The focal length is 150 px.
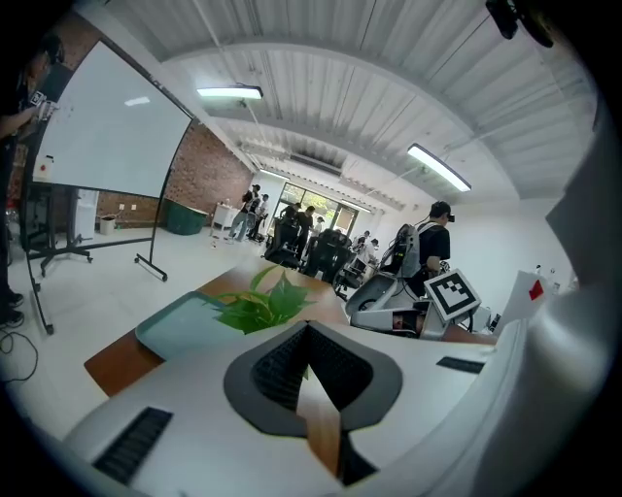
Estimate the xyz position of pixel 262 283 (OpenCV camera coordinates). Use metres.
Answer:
(-0.212, 0.178, 0.663)

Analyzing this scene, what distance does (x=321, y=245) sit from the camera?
1.707m

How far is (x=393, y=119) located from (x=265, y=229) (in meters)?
4.367

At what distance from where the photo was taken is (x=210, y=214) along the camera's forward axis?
12.859 feet

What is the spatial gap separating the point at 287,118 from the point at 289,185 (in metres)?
2.352

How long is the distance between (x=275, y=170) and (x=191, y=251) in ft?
12.383

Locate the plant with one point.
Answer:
[261,304]

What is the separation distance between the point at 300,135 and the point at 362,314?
3.254 m

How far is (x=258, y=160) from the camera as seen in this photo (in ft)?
14.902

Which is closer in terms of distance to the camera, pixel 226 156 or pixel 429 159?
pixel 429 159

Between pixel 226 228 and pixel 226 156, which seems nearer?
pixel 226 156

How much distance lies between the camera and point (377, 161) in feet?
8.255

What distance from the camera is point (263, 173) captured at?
4.650 m

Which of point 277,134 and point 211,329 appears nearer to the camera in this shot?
point 211,329

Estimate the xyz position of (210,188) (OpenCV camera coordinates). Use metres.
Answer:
(-2.713, -1.605, 3.504)

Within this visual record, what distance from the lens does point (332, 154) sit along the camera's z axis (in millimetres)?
3253

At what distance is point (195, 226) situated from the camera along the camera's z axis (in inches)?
114.01

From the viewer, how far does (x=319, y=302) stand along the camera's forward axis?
2.307 ft
